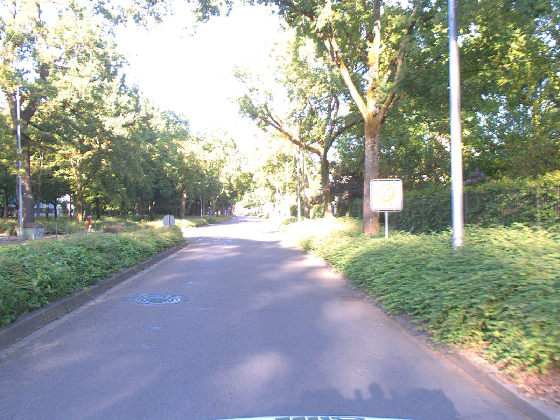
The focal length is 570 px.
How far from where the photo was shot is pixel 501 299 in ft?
18.6

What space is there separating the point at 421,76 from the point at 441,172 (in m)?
17.3

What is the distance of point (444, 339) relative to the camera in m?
6.31

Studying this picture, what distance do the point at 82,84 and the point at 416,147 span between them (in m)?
20.9

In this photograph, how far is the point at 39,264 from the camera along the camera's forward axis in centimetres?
860

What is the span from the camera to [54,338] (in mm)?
6965

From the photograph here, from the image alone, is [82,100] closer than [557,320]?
No

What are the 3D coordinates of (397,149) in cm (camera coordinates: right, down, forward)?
(710, -345, 3392)

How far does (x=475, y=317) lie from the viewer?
5916 millimetres

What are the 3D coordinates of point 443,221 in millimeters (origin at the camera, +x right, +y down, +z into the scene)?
(6545, 429, 22421)

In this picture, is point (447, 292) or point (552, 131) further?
point (552, 131)

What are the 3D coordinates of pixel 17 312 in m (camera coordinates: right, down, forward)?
(-3.25, 1.21, 7.06)

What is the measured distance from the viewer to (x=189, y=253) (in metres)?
21.7

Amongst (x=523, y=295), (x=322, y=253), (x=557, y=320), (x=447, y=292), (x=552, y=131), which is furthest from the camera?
(x=552, y=131)

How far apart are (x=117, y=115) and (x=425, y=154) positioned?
2290 cm

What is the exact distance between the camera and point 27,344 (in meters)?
6.64

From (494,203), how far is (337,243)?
563 cm

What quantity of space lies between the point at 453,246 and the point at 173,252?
13.7 meters

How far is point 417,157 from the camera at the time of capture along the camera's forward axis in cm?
3301

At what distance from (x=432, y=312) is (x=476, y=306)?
0.74 m

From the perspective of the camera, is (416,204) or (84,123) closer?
(416,204)

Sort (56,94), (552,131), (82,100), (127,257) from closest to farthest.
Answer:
(127,257) → (552,131) → (82,100) → (56,94)

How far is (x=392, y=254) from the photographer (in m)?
9.22
